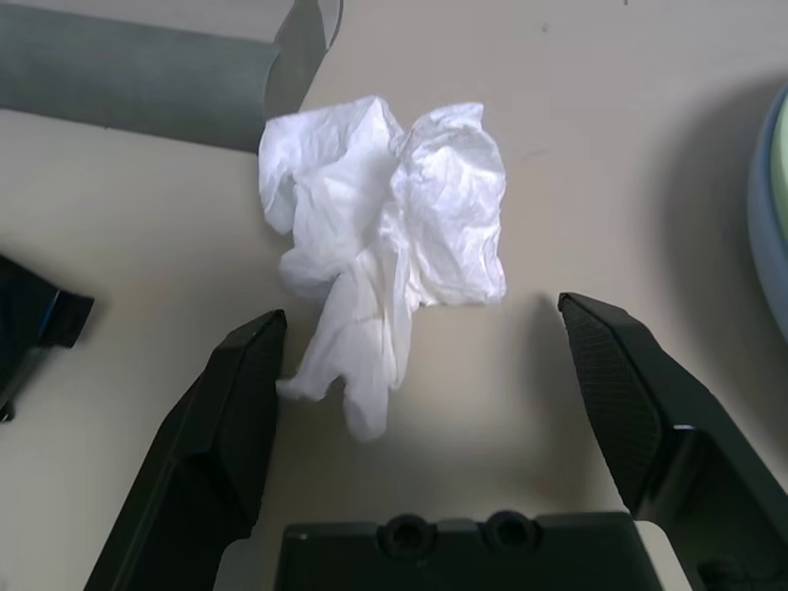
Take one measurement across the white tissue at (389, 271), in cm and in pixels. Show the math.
Real size ~ 6.8 cm
Endpoints: (374, 96), (400, 383)
Size in pixels = sqrt((400 - 374)**2 + (383 - 96)**2) = 288 px
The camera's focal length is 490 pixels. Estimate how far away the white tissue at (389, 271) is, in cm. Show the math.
Distance = focal length * real size / size in pixels = 490 * 6.8 / 288 = 11.6 cm
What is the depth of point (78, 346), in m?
0.119
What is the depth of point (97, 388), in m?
0.113
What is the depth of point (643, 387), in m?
0.081
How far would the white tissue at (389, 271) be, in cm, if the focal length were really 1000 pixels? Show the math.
Distance = focal length * real size / size in pixels = 1000 * 6.8 / 288 = 23.6 cm
